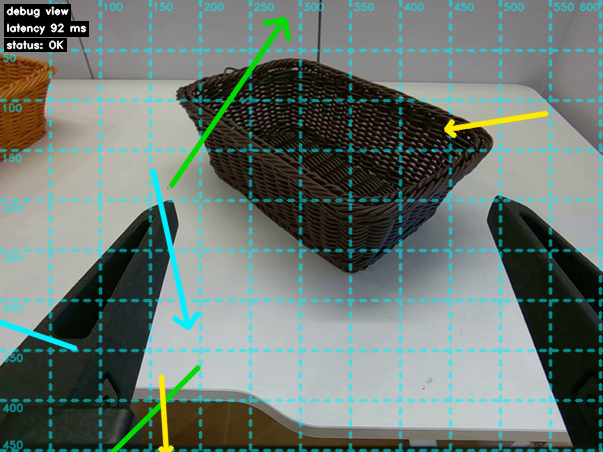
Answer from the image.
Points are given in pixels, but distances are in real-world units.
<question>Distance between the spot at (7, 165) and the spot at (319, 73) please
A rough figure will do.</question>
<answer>39 centimetres</answer>
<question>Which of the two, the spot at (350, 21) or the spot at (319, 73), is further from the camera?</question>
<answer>the spot at (350, 21)</answer>
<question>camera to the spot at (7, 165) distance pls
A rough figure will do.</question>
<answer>48 centimetres</answer>
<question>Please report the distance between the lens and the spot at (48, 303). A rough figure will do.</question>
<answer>31 centimetres</answer>
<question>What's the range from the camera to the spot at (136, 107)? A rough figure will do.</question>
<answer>62 centimetres</answer>
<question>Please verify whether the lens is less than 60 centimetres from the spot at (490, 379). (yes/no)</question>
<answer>yes</answer>
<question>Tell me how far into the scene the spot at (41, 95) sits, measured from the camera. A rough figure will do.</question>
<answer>50 centimetres</answer>
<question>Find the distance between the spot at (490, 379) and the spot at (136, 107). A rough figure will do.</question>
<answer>59 centimetres</answer>
